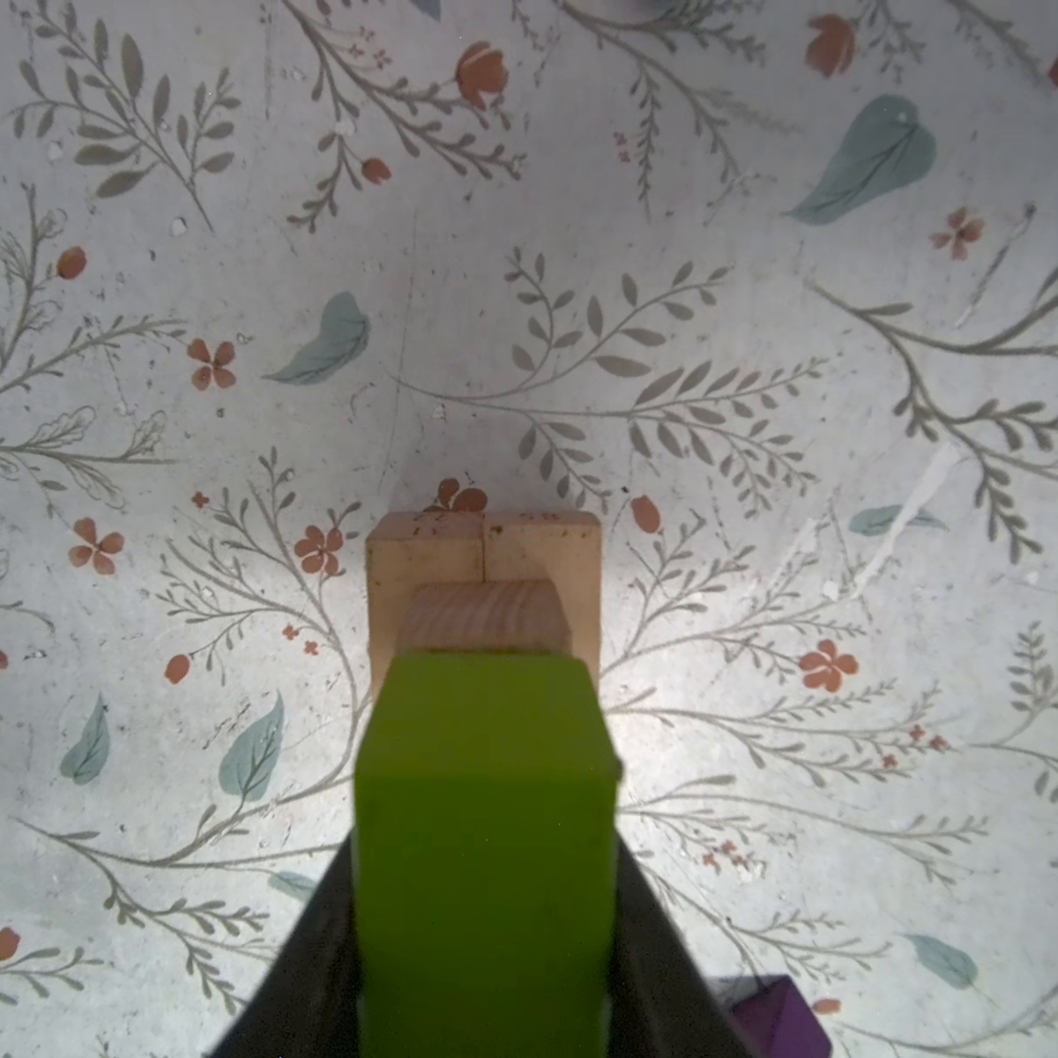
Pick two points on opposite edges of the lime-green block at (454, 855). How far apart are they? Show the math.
True span ≈ 2.9 cm
Edges: (353, 855), (615, 855)
Apparent span = 615 − 353 = 262 px
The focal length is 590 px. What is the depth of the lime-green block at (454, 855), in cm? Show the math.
Depth = focal length × true span ÷ apparent span = 590 × 2.9 ÷ 262 = 6.5 cm
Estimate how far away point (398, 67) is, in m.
0.133
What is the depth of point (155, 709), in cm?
16.1
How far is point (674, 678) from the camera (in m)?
0.158
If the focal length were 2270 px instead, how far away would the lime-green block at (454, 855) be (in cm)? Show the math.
Depth = focal length × true span ÷ apparent span = 2270 × 2.9 ÷ 262 = 25.1 cm
